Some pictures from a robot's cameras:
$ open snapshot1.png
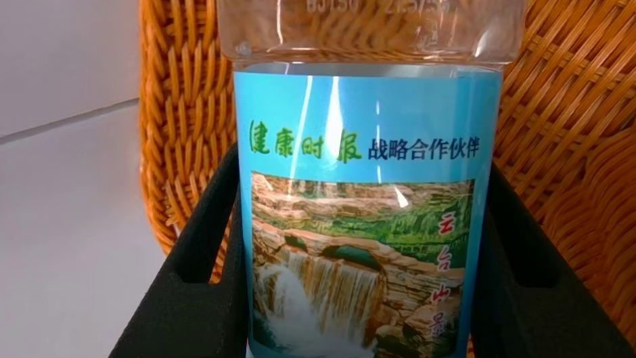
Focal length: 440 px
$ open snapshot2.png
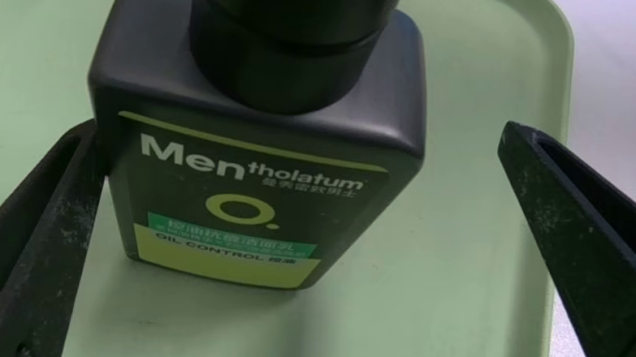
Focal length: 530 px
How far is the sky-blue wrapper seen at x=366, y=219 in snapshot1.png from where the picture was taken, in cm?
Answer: 8.1 cm.
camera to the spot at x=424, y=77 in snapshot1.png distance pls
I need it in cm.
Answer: 7.5 cm.
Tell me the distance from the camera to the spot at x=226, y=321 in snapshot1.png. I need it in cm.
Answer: 7.8 cm.
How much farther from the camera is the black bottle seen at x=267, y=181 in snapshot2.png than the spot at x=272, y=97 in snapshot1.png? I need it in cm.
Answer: 2.3 cm.
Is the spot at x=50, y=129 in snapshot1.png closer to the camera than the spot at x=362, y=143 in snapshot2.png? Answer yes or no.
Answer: No.
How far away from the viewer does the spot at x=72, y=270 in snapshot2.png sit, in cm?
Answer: 9.1 cm.
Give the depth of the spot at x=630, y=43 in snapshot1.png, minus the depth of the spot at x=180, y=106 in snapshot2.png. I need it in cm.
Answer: 5.2 cm.
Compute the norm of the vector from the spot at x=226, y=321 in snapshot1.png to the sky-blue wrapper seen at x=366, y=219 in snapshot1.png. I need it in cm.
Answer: 3.1 cm.
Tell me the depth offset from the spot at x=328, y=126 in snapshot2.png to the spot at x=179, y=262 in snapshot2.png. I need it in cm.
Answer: 6.8 cm.
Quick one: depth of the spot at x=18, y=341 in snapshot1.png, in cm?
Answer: 24.4 cm.
